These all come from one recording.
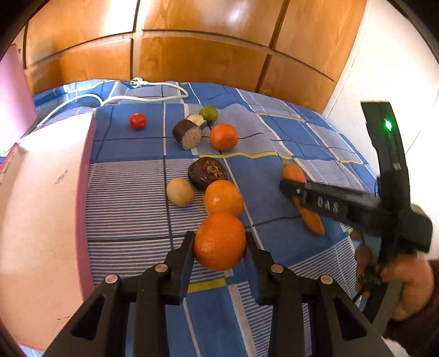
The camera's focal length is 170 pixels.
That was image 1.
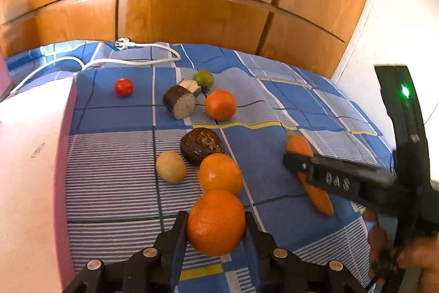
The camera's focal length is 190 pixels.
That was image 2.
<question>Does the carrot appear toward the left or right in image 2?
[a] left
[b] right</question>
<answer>b</answer>
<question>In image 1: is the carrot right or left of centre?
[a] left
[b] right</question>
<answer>b</answer>
